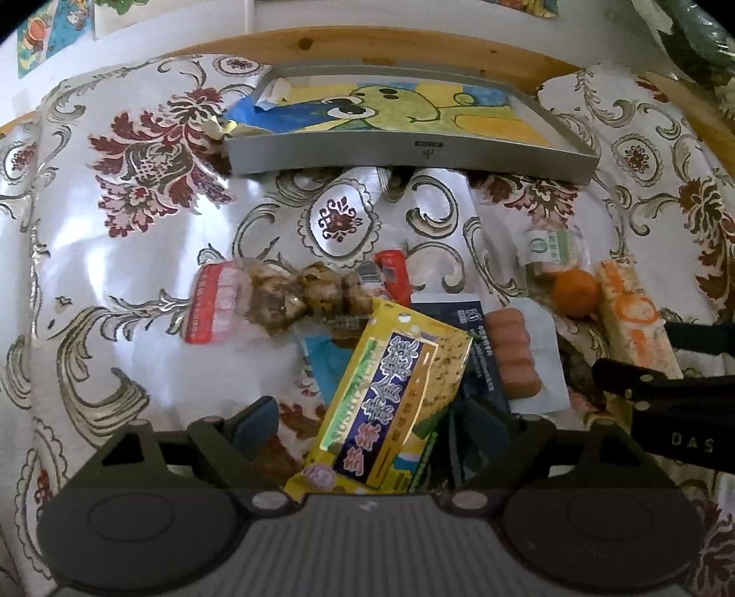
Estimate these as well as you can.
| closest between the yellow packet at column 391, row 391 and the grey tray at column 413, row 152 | the yellow packet |
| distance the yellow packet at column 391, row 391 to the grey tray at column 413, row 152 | 20.0 centimetres |
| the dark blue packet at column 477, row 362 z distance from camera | 17.5 centimetres |
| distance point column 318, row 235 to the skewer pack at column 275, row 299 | 6.5 centimetres |
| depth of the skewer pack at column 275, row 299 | 19.1 centimetres |
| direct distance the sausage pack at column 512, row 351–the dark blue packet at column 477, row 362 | 3.0 centimetres |
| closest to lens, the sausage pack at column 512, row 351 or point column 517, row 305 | the sausage pack at column 512, row 351 |
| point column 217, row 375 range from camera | 17.2 centimetres |
